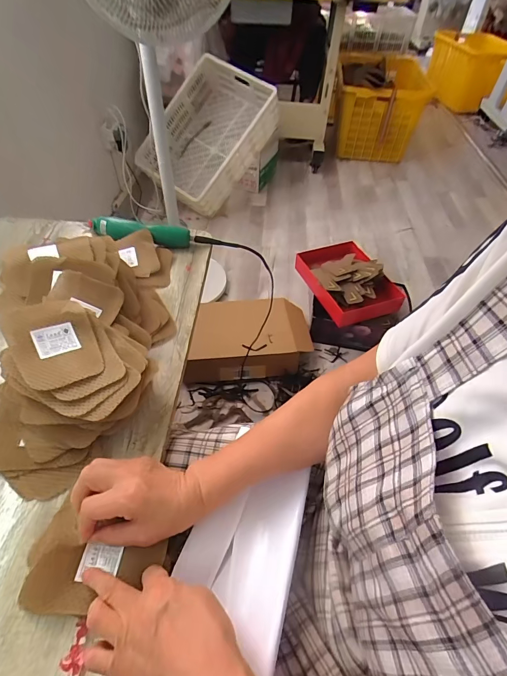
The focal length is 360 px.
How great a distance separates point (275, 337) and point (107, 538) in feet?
2.85

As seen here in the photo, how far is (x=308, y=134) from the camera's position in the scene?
220.3 centimetres

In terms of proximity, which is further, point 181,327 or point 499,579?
point 181,327

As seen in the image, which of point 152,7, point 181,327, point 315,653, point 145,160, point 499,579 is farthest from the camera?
point 145,160

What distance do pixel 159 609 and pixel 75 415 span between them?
203mm

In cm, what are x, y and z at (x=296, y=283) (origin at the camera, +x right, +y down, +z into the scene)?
(18.1, -23.0, 151.0)

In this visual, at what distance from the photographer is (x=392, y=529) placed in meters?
0.23

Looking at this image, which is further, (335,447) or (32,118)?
(32,118)

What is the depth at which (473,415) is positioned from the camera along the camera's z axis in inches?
9.03

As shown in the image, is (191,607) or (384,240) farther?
(384,240)

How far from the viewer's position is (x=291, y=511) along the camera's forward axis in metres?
0.41

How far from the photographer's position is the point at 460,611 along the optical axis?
182mm

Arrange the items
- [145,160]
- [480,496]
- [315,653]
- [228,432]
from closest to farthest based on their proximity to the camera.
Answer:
[480,496]
[315,653]
[228,432]
[145,160]

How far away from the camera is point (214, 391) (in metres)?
1.15

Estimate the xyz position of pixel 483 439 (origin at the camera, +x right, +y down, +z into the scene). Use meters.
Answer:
(0.142, 0.063, 0.221)

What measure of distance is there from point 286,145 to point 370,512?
2331 millimetres

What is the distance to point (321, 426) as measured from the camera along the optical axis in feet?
1.29

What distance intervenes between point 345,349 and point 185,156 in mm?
1377

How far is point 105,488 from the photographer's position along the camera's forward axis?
1.158 feet

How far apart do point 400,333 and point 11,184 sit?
1.84 meters

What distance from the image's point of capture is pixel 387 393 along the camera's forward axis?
0.29 m

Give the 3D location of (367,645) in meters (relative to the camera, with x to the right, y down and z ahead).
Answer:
(0.082, 0.223, 0.260)

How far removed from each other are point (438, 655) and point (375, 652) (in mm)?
74
